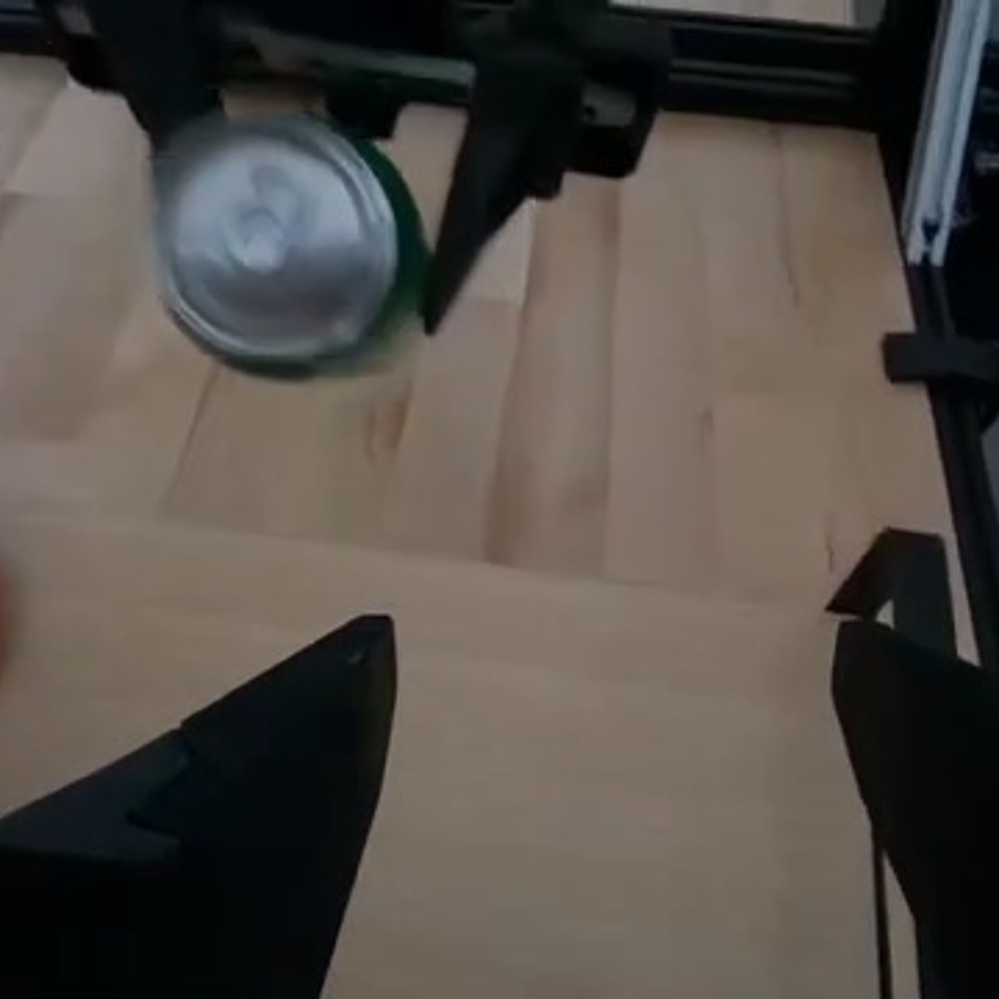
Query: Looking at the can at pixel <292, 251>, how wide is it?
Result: Around 6.3 cm, I'd say.
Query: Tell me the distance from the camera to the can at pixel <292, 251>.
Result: That's 20.5 cm.
